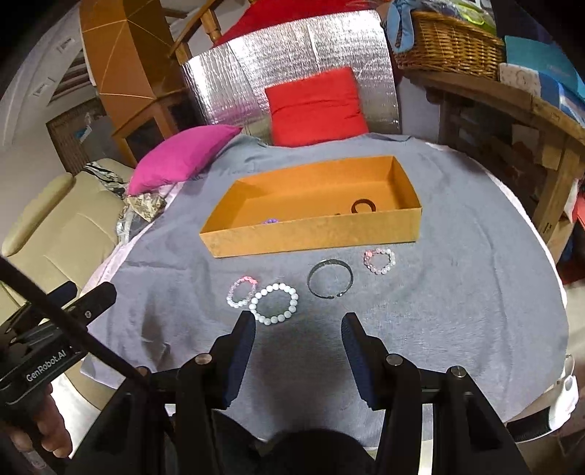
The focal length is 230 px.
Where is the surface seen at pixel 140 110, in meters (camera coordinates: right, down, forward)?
(-0.765, -0.723, 0.722)

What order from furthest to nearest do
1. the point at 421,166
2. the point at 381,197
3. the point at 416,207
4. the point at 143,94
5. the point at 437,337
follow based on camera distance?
the point at 143,94
the point at 421,166
the point at 381,197
the point at 416,207
the point at 437,337

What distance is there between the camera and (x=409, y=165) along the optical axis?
1.533ft

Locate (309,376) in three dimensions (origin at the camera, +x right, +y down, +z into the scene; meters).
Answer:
(0.014, 0.131, 0.224)

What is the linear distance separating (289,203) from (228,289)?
23.0 centimetres

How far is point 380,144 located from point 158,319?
0.765 meters

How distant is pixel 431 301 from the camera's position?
0.787 feet

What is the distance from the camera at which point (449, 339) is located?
0.667 ft

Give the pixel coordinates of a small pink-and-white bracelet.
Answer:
[241, 291]

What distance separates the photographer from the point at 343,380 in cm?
21.1

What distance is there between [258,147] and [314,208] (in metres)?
0.479

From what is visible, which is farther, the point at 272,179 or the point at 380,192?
the point at 272,179

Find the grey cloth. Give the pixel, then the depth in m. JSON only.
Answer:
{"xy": [457, 311], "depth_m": 0.220}

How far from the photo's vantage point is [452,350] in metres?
0.194

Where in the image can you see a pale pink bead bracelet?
[379,260]

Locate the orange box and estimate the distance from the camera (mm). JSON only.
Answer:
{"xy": [314, 234], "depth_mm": 330}

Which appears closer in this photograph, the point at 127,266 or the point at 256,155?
the point at 127,266

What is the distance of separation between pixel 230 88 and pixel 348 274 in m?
1.100

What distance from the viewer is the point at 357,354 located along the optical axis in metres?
0.085

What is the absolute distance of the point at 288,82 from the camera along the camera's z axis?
81.8cm

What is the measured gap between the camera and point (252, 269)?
362 millimetres

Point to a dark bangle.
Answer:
[330, 278]

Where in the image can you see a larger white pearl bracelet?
(277, 303)
